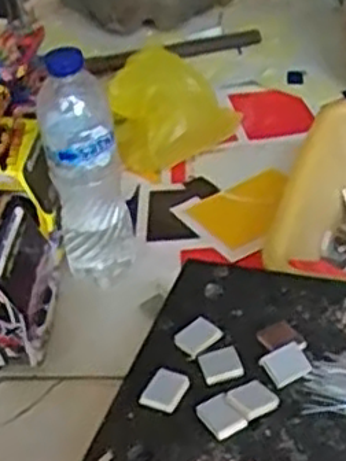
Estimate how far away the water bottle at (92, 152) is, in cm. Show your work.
Endpoints: (60, 48), (109, 286)
True size ≈ 21.9 cm
Apparent size = √((109 - 60)² + (286 - 48)²) = 243 px
Focal length ≈ 830 px
Depth = focal length · true size / apparent size = 830 · 21.9 / 243 = 74.8 cm
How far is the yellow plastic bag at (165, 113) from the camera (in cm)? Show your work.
Endpoints: (129, 57), (215, 147)
True size ≈ 14.1 cm
Apparent size = √((215 - 129)² + (147 - 57)²) = 124 px
Depth = focal length · true size / apparent size = 830 · 14.1 / 124 = 94.4 cm
